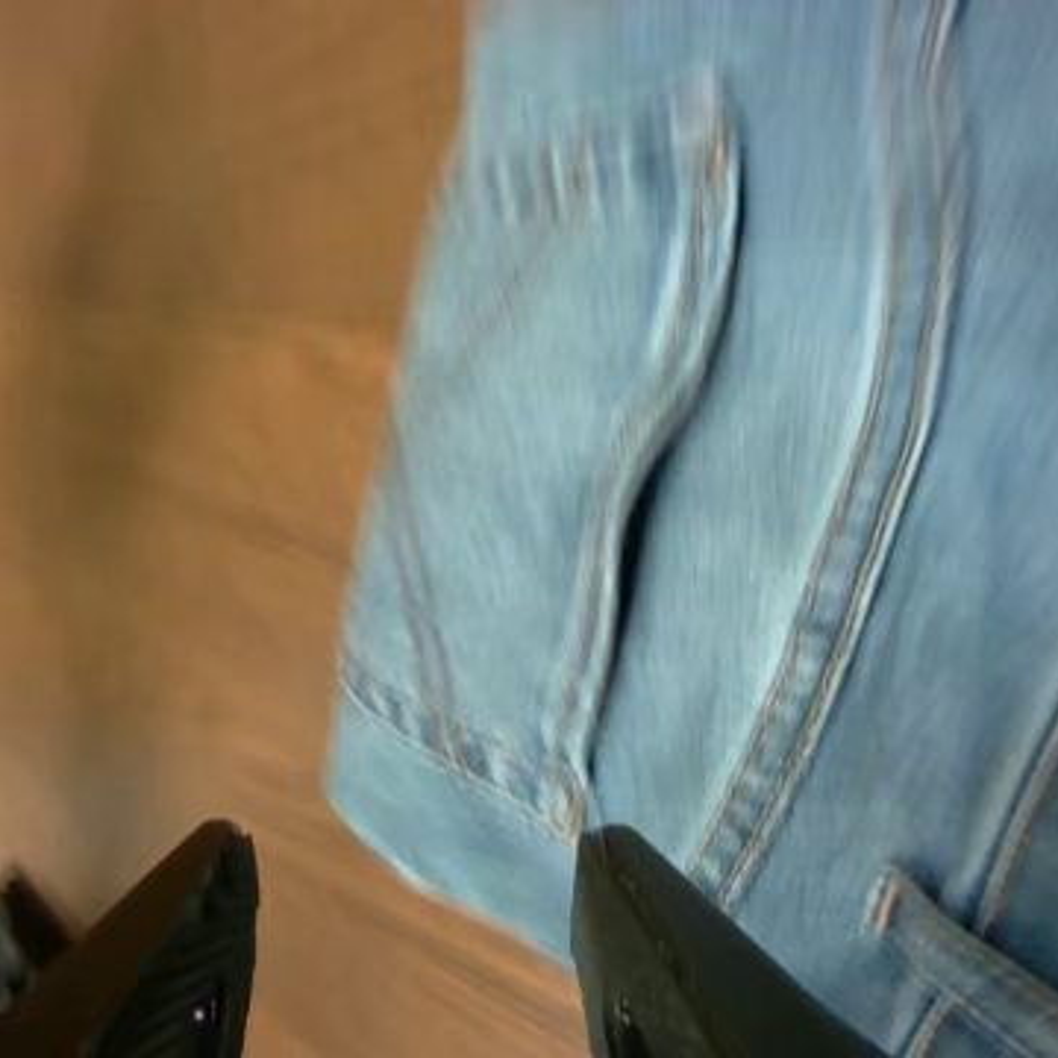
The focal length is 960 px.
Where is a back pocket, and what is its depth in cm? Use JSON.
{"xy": [580, 254], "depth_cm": 25.4}
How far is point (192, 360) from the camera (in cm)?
40.9
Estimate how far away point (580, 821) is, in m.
0.266
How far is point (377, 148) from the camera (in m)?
0.310
